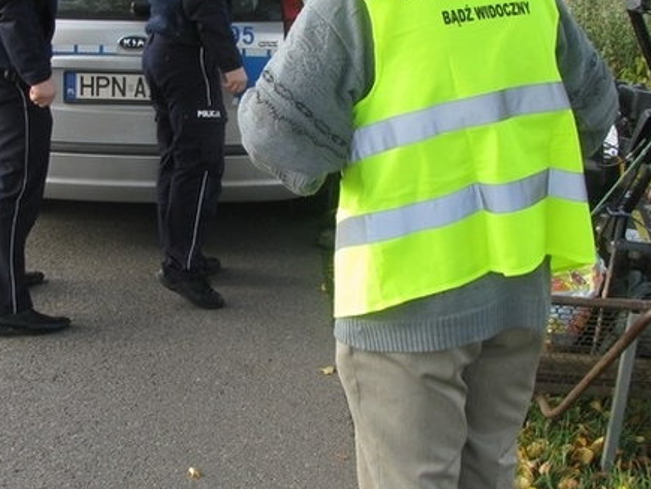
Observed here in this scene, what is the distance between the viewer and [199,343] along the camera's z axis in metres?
4.75

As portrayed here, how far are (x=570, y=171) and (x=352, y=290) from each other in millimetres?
575

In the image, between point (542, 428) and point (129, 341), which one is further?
point (129, 341)

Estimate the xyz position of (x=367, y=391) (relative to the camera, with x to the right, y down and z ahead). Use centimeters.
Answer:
(9, 32, 250)

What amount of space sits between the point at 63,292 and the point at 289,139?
3090mm

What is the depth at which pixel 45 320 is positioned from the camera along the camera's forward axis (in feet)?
15.6

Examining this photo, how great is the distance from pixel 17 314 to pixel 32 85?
1015 millimetres

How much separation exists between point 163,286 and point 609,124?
9.59 feet

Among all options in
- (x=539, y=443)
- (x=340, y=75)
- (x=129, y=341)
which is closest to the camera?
(x=340, y=75)

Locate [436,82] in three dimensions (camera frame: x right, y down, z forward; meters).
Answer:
(0.23, -0.33, 2.31)

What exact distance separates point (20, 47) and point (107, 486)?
1.75 meters

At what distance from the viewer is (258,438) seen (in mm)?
3989

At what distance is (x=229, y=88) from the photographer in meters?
4.82

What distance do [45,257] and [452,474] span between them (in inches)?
141

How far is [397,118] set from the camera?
2.33 metres

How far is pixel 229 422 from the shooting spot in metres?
4.09

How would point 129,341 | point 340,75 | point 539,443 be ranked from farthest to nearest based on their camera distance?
point 129,341 > point 539,443 > point 340,75

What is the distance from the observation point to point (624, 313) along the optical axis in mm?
3684

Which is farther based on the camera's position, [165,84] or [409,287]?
[165,84]

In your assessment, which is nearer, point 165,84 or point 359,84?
point 359,84

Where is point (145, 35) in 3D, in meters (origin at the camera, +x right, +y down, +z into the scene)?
(-0.83, -0.97, 5.09)

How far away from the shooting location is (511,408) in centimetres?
263

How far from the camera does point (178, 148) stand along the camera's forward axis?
4961 mm
